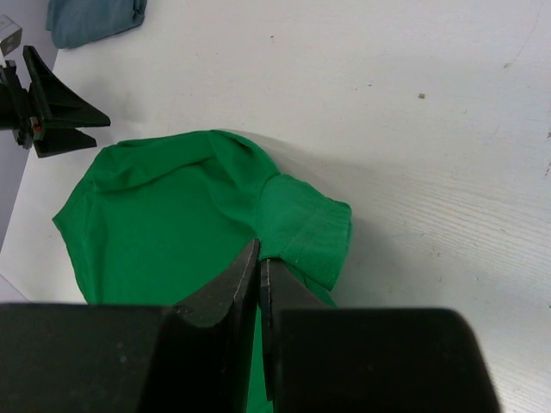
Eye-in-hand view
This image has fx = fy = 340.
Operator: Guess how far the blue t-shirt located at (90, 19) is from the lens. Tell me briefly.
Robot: The z-distance from the camera to the blue t-shirt located at (90, 19) is 0.581 metres.
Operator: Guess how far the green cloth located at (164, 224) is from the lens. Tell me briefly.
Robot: The z-distance from the camera to the green cloth located at (164, 224) is 0.477 metres.
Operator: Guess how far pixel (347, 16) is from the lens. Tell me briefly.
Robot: The z-distance from the camera to pixel (347, 16) is 0.382 metres.
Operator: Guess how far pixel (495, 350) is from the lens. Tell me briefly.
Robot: The z-distance from the camera to pixel (495, 350) is 0.284 metres.
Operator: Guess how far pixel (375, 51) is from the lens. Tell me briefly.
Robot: The z-distance from the camera to pixel (375, 51) is 0.362 metres.
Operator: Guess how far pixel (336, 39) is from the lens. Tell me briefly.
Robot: The z-distance from the camera to pixel (336, 39) is 0.386 metres.
